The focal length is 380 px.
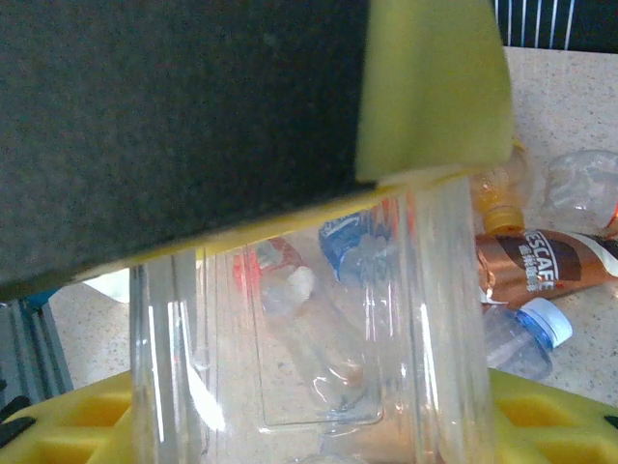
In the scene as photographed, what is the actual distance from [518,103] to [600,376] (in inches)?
12.54

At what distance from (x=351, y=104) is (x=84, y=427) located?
0.212 ft

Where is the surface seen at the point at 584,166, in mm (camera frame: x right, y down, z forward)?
(210, -53, 287)

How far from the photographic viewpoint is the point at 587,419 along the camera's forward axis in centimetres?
6.1

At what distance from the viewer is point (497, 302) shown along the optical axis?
0.269 meters

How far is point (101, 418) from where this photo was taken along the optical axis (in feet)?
0.229

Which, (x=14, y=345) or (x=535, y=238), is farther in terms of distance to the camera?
(x=14, y=345)

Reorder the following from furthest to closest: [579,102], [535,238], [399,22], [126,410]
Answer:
[579,102]
[535,238]
[126,410]
[399,22]

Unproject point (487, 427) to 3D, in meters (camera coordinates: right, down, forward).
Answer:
(0.029, 0.032, 0.062)

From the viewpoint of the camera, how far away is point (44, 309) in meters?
0.543

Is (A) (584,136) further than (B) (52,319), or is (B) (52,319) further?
(B) (52,319)

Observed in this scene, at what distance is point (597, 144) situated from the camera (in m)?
0.368

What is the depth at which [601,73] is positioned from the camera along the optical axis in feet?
1.392

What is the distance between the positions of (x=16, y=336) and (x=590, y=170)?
2.276 feet

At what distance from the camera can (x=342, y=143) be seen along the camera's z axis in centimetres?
3.2

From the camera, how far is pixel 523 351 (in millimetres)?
242

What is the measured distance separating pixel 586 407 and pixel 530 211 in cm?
28.4

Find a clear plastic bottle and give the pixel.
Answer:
(309, 329)
